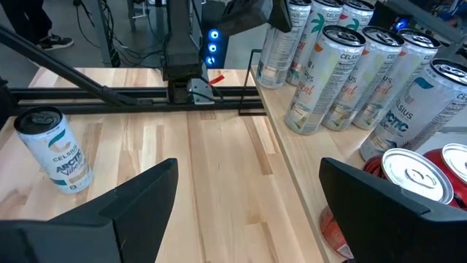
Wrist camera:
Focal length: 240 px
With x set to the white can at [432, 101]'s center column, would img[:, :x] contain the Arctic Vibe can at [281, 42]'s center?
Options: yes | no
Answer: yes
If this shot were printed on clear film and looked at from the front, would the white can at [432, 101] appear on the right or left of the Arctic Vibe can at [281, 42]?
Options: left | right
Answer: right
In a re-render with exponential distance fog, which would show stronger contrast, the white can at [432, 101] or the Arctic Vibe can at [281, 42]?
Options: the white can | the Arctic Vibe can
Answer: the white can
